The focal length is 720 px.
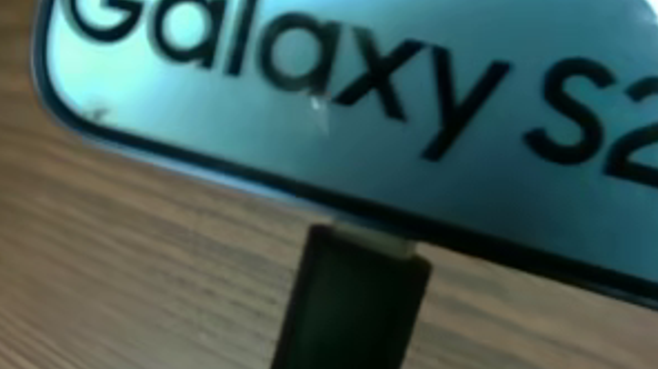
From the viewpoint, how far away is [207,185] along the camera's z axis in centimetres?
30.0

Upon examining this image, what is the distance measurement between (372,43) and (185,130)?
1.8 cm

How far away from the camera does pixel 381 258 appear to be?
0.233 ft

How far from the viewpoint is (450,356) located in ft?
0.934

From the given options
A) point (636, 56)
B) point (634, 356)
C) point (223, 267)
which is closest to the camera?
point (636, 56)

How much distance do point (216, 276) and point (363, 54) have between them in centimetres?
25.1

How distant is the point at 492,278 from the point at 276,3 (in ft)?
0.775

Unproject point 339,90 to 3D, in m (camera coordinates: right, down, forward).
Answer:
(0.001, -0.008, 0.061)

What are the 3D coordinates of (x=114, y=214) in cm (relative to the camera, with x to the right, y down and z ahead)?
(-9.3, 1.3, 30.8)

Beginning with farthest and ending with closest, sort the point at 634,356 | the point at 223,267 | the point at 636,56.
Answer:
1. the point at 223,267
2. the point at 634,356
3. the point at 636,56

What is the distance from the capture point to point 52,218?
1.028 feet

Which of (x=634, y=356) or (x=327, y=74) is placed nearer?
(x=327, y=74)

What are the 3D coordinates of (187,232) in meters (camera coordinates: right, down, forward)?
(-0.060, 0.020, 0.302)

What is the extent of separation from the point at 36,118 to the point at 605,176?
0.298 m

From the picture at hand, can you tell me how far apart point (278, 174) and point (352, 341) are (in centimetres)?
2.0

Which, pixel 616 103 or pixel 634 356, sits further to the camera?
pixel 634 356

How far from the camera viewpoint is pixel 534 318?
10.96 inches

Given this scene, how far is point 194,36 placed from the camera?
6.2 centimetres

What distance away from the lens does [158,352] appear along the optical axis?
30.7cm

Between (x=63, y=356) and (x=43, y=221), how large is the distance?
2.39 inches

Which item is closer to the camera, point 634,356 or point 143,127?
point 143,127

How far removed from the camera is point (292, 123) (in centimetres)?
6.2

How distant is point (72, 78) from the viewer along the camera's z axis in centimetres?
6.5
